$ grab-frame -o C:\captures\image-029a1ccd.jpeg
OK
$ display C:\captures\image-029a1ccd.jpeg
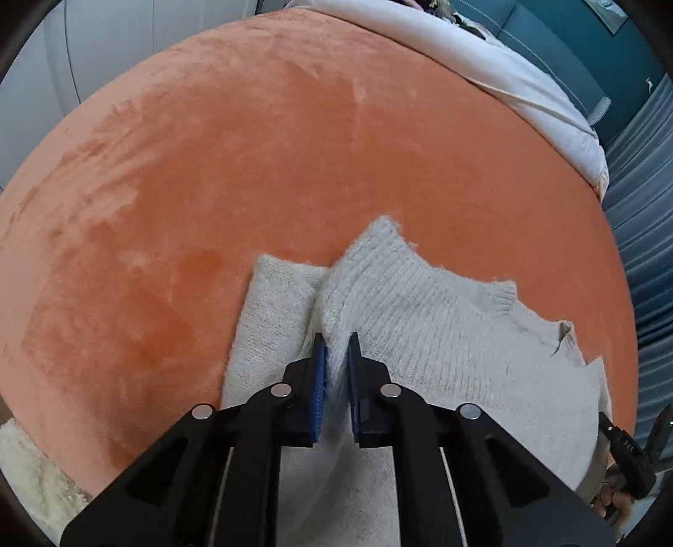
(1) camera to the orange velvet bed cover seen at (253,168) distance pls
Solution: Estimated at 19.7 cm.
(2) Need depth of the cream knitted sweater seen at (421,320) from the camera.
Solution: It's 15.7 cm away.
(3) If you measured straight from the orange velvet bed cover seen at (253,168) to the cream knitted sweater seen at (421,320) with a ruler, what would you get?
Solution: Best guess: 17.5 cm.
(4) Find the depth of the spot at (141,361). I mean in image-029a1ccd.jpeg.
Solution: About 11.2 cm from the camera.
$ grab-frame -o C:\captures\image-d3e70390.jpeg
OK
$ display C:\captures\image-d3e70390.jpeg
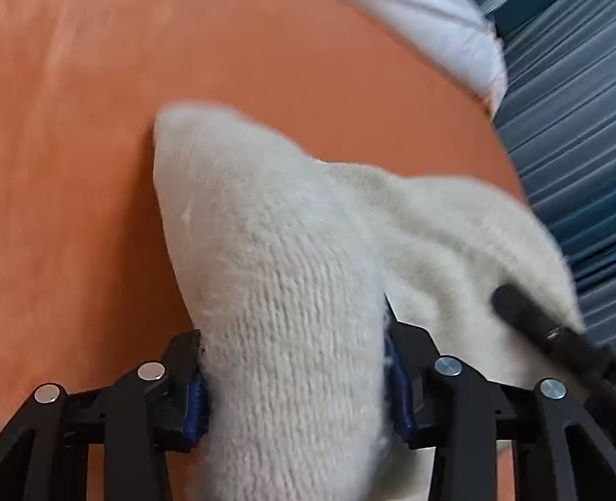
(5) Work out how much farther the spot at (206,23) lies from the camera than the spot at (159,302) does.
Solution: The spot at (206,23) is farther by 14.2 cm.
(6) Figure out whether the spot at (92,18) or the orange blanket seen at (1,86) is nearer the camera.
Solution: The closer one is the orange blanket seen at (1,86).
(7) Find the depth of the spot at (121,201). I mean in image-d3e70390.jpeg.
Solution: It's about 22.9 cm away.
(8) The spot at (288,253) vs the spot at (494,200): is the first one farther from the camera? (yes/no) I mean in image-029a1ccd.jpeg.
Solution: no
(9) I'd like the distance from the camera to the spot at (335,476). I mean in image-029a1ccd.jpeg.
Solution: Somewhere near 10.4 cm.
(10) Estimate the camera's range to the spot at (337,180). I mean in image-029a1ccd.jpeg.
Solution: 21.4 cm or so.
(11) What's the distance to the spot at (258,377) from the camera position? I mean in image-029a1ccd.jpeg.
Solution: 12.3 cm or so.
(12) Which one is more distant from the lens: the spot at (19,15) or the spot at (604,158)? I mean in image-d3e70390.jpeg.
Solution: The spot at (604,158) is the farther one.
